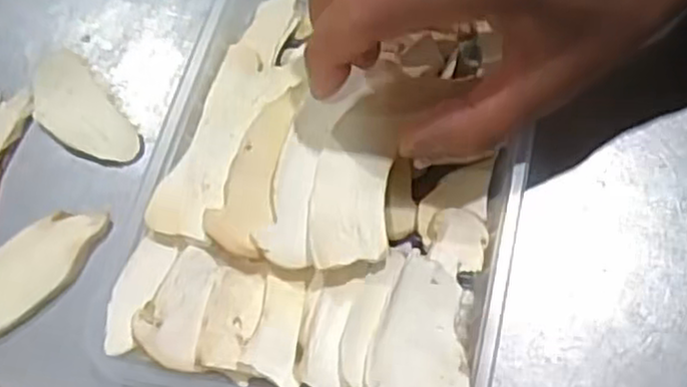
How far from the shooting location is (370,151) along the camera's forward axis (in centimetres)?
25.1

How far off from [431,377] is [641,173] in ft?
0.406

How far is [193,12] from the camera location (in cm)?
31.7

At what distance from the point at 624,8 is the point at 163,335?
0.181 meters

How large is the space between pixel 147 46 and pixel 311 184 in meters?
0.115

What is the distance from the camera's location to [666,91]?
28.2 cm

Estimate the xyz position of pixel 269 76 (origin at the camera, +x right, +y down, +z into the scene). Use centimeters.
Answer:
(-2.8, -4.5, 28.1)

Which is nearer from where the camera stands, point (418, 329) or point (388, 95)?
point (418, 329)

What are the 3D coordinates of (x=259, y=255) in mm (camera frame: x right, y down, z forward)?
(-27, 21, 241)

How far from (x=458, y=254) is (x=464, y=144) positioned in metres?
0.041

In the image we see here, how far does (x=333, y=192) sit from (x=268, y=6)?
101 mm

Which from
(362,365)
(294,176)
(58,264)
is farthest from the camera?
(58,264)

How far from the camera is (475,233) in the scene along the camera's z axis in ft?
0.835

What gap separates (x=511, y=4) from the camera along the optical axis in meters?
0.204

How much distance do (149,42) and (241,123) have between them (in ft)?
0.245

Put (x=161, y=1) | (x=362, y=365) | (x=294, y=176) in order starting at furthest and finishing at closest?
(x=161, y=1), (x=294, y=176), (x=362, y=365)

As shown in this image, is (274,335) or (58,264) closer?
(274,335)

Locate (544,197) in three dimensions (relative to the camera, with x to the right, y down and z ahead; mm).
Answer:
(80, 1, 271)

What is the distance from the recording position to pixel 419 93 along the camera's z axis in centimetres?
26.6

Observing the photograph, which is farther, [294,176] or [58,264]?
[58,264]

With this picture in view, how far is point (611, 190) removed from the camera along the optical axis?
27.0 cm

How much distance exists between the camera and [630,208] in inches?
10.50

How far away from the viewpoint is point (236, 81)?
28.2cm
